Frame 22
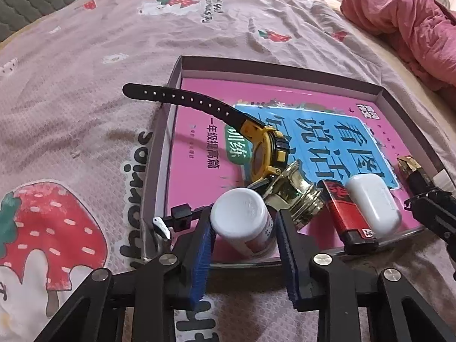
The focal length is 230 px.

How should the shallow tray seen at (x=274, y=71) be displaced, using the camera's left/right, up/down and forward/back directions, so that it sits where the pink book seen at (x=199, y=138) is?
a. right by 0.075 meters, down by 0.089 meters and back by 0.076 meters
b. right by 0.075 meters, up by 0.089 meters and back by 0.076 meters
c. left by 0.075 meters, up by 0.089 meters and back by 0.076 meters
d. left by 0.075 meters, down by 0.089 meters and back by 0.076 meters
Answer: d
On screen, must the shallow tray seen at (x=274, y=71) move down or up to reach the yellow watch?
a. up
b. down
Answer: b
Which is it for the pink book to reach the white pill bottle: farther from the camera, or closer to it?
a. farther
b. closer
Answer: b
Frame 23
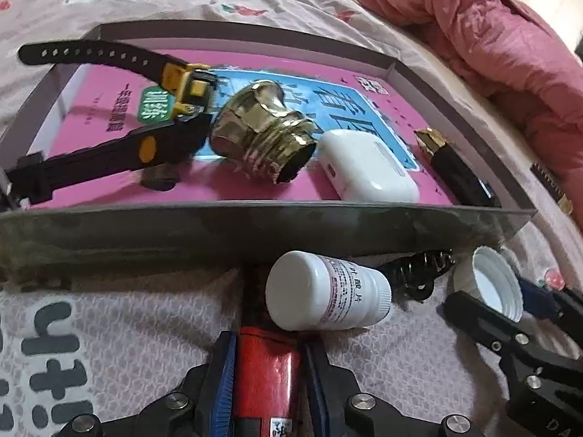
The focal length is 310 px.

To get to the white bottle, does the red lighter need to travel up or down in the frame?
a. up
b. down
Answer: a
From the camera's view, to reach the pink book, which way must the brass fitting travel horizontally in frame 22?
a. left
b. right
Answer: a
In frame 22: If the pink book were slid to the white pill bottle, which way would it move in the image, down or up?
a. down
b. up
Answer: a
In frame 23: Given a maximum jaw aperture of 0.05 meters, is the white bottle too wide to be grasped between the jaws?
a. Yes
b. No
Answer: b
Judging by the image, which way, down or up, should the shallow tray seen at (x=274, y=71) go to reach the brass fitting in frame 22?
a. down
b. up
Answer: a
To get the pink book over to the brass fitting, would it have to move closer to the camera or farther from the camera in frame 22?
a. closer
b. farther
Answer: a
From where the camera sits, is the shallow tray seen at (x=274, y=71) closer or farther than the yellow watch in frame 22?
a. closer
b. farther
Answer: b
